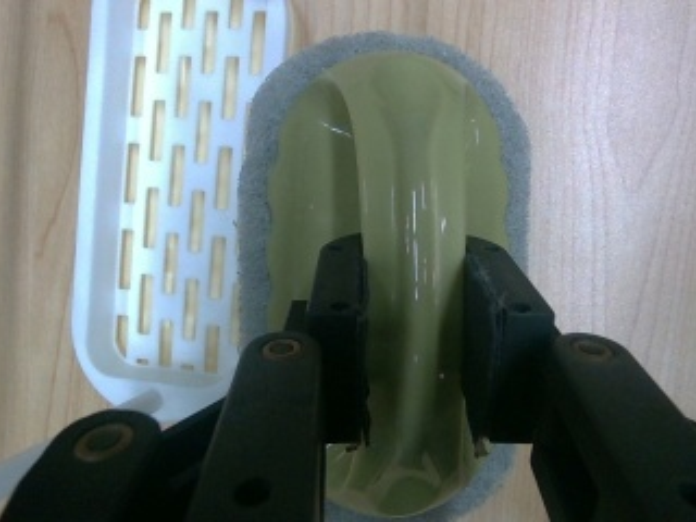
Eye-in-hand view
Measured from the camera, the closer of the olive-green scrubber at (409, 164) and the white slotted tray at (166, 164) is the olive-green scrubber.
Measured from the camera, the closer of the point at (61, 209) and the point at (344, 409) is the point at (344, 409).
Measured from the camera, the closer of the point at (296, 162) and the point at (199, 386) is the point at (296, 162).
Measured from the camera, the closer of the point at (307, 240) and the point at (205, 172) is the point at (307, 240).
